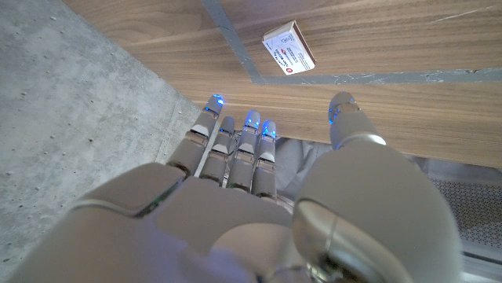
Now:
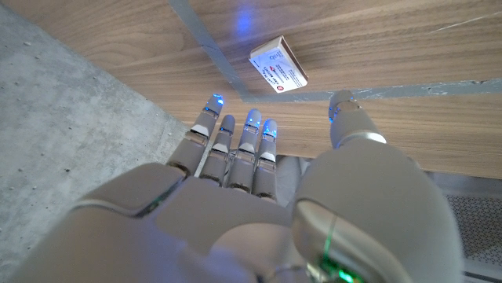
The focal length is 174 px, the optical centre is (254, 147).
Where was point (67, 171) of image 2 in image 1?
[91, 141]
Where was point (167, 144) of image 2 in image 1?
[177, 122]
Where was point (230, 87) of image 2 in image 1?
[241, 68]
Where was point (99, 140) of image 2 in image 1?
[117, 114]
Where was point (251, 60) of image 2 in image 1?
[264, 42]
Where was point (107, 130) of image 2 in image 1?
[124, 105]
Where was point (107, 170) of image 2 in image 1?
[124, 142]
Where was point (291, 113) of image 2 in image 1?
[297, 96]
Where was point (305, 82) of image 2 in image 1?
[313, 66]
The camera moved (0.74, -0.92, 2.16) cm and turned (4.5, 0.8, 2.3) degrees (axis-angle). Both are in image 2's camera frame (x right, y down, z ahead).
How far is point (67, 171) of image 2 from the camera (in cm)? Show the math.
Match in image 1: (91, 141)
Lens distortion: small
Corrected for the turn = (91, 141) rotated by (-4.5, -0.8, -2.3) degrees = (86, 161)
Parallax in x = 86 - 67 = 19 px
Pixels from centre = 86 - 254 = -168 px
Depth = (focal length × move right - pixels from centre × move ahead) / parallax = (174 × 0.74 - (-168) × 2.16) / 19 = (128.76 - (-362.88)) / 19 = 491.64 / 19 = 25.9 cm
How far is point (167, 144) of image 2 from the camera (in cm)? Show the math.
Match in image 1: (177, 122)
Lens distortion: small
Corrected for the turn = (177, 122) rotated by (-4.5, -0.8, -2.3) degrees = (174, 139)
Parallax in x = 174 - 167 = 7 px, too small to triangulate
Depth by eye ≈ 40.3 cm
